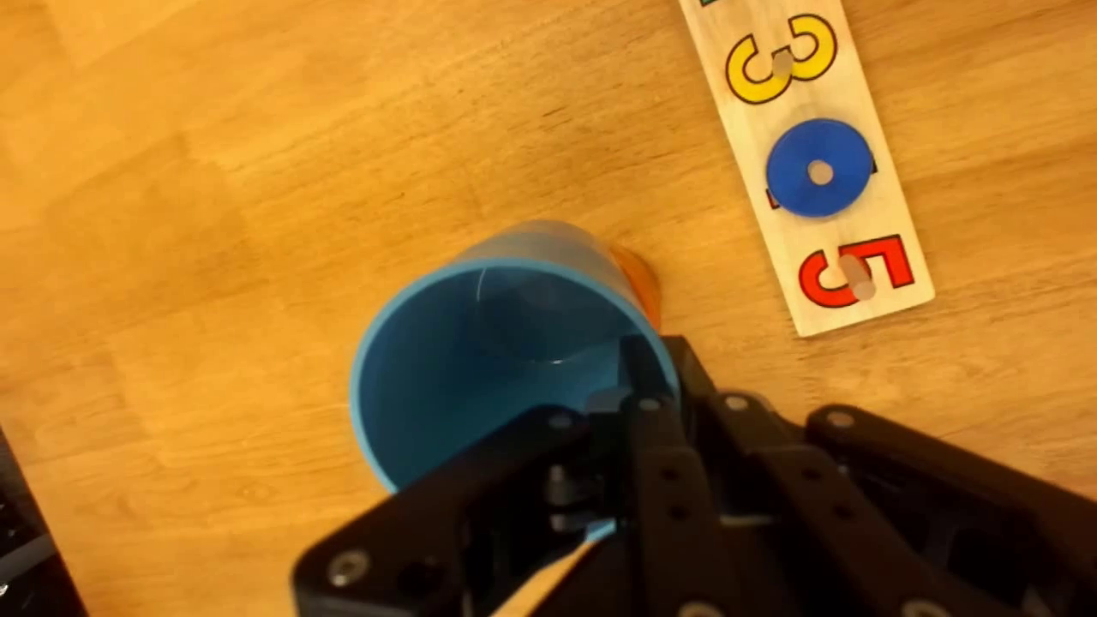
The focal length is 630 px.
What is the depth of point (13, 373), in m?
0.470
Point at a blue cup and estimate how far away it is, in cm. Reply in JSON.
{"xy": [489, 344], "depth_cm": 23.2}
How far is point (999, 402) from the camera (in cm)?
26.8
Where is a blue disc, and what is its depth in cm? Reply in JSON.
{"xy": [820, 140], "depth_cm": 24.3}
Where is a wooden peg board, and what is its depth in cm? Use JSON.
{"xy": [767, 101], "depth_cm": 25.4}
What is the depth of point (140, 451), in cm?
44.7
